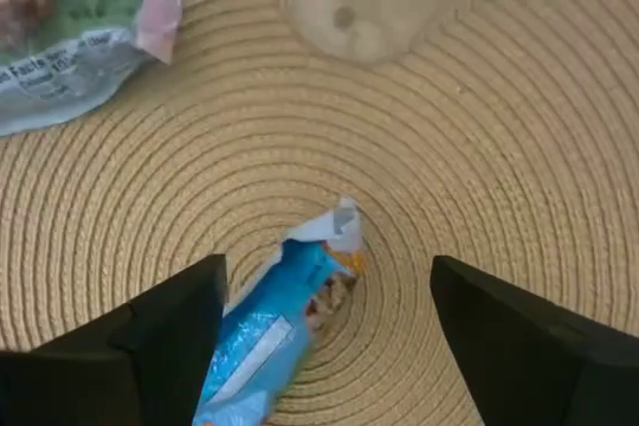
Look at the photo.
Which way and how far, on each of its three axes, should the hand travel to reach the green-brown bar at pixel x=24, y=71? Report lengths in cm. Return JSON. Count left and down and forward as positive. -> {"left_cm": 9.3, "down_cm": -5.5, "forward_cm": 2.8}
